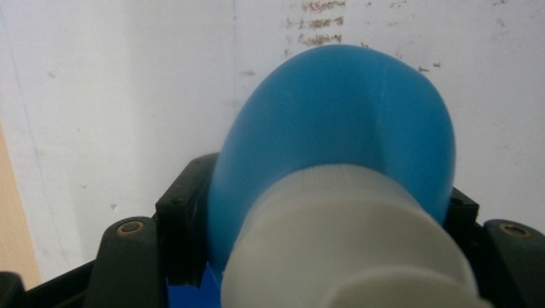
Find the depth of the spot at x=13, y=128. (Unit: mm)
221 millimetres
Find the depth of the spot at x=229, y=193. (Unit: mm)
95 millimetres
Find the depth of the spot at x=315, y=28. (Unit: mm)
193 millimetres
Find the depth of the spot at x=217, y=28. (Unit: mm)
195 millimetres
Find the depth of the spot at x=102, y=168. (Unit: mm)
230 millimetres
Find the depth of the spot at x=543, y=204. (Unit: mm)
226 millimetres
